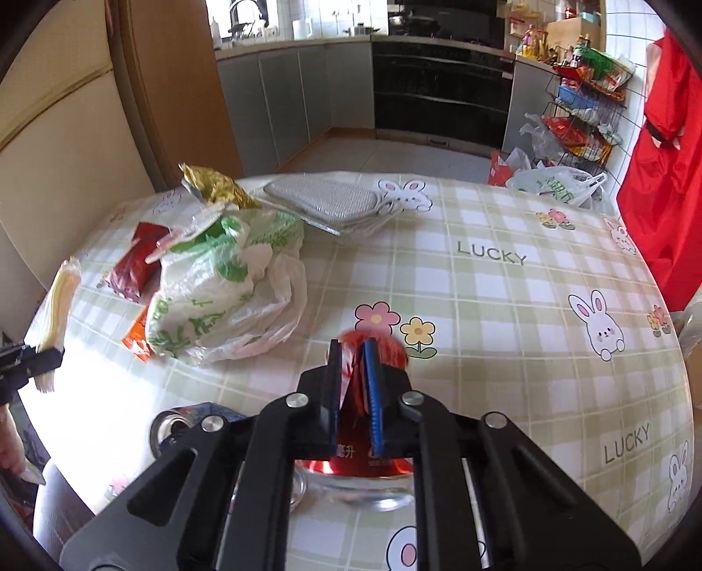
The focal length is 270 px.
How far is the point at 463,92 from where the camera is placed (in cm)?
130.0

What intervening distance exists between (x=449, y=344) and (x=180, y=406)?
0.826 feet

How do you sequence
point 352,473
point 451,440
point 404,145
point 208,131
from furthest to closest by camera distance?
point 404,145, point 208,131, point 352,473, point 451,440

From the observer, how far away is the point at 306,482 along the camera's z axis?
154 millimetres

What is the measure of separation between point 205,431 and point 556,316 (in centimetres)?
31.1

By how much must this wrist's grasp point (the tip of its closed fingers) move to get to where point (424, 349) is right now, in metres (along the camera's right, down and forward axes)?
(0.062, 0.022, 0.093)

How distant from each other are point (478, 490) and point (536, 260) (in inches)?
12.34

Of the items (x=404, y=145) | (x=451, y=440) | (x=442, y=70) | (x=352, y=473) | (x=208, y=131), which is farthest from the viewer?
(x=404, y=145)

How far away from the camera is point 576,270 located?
0.875 feet

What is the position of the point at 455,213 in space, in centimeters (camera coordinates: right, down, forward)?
(14.4, -9.4, 34.7)

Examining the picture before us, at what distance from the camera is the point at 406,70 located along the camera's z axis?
1319mm

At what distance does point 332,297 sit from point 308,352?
6.2cm

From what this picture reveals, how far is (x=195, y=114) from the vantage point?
2.128ft

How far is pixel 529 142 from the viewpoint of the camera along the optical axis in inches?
42.74

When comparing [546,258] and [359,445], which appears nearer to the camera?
[359,445]

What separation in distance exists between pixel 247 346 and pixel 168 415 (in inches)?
3.60

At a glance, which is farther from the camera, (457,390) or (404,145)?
(404,145)

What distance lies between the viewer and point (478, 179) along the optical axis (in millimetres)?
1358

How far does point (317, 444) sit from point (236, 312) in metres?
0.18

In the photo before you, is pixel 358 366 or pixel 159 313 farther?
pixel 159 313

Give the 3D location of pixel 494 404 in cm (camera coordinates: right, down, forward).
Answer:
(11.7, 10.0, 18.2)

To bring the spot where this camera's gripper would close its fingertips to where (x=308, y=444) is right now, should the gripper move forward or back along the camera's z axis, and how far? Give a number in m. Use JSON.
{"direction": "back", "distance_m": 0.063}

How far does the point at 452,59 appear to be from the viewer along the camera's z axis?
115.2 cm

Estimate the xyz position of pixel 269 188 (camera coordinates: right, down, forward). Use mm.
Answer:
(-108, -122, 330)

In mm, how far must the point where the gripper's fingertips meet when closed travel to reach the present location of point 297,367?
107

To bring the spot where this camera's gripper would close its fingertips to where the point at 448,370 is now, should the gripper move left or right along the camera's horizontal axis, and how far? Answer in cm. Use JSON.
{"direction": "right", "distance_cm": 7.9}

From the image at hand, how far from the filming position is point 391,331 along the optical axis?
236mm
